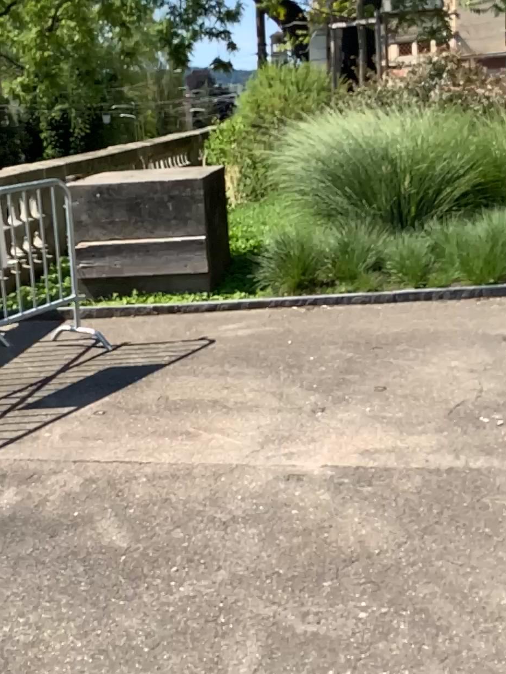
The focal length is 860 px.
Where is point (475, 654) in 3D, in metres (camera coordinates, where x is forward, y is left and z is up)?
(2.27, -0.58, -0.83)

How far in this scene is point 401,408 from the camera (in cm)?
399

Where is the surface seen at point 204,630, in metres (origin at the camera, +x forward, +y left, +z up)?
(2.48, 0.14, -0.85)

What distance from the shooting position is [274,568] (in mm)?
2779

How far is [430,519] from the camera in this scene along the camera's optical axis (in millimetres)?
3007

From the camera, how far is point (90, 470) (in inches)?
144

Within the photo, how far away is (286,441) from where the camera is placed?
3769 millimetres

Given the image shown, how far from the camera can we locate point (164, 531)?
309cm

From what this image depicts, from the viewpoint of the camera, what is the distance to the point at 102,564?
9.50 ft

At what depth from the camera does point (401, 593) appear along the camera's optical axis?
2.57 m

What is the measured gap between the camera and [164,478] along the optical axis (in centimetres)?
353
